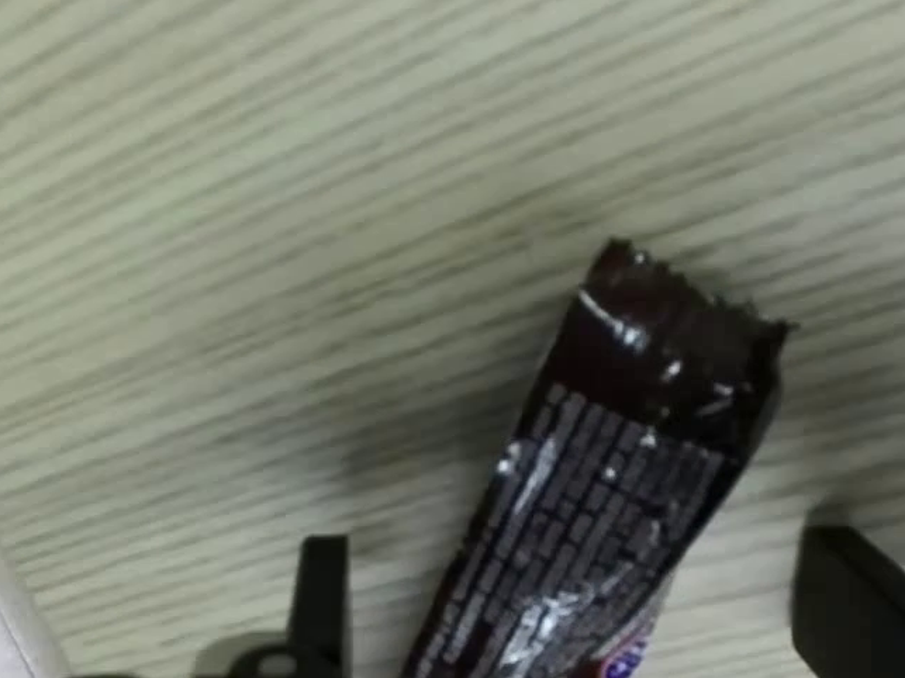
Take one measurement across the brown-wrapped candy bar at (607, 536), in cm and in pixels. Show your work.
Actual span ≈ 2.8 cm
Opposite edges: (490, 478), (674, 570)
Span in the image = √((674 - 490)² + (570 - 478)²) = 206 px
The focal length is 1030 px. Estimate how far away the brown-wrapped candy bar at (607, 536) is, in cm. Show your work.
Depth = focal length × actual span / span in the image = 1030 × 2.8 / 206 = 14.0 cm
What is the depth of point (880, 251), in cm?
14.2
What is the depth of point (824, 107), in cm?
13.5
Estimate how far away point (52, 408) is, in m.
0.176
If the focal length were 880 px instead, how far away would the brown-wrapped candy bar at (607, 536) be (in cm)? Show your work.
Depth = focal length × actual span / span in the image = 880 × 2.8 / 206 = 12.0 cm
